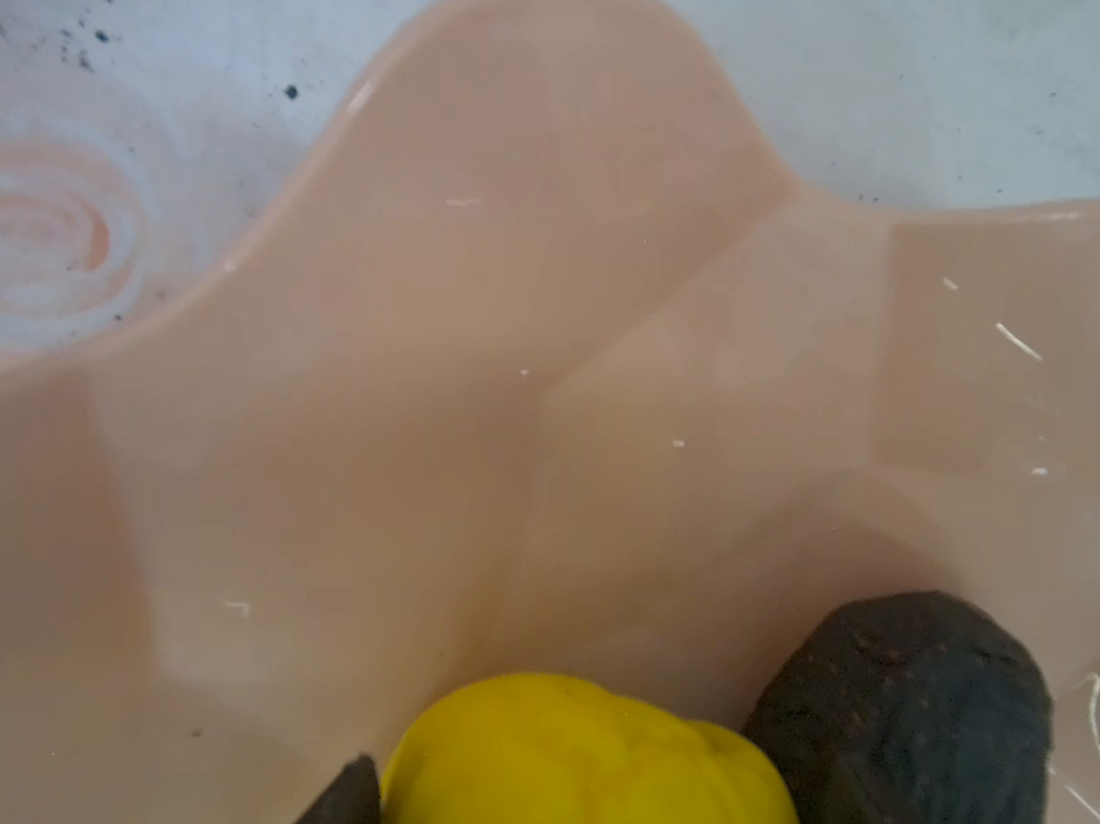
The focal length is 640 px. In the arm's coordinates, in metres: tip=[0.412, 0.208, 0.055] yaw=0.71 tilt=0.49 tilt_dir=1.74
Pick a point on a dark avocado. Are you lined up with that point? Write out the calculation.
Dark avocado: pixel (928, 696)
Where the gripper would land: (600, 798)
Error right in the image: about 0.048 m
Error up in the image: about 0.013 m
Image right, in the arm's axes = (cos(yaw), sin(yaw)) = (cos(0.71), sin(0.71)) = (0.758, 0.652)
Image up, in the arm's axes = (-sin(yaw), cos(yaw)) = (-0.652, 0.758)
Move = error right * image right + error up * image up = 0.048 * (0.758, 0.652) + 0.013 * (-0.652, 0.758) = (0.028, 0.041) m
Target = tip + move = (0.412, 0.208) + (0.028, 0.041) = (0.440, 0.249) m
Length of the move = sqrt(0.028^2 + 0.041^2) = 0.050 m
Lined up (within 0.02 m)? 0.050 >= 0.02, so no
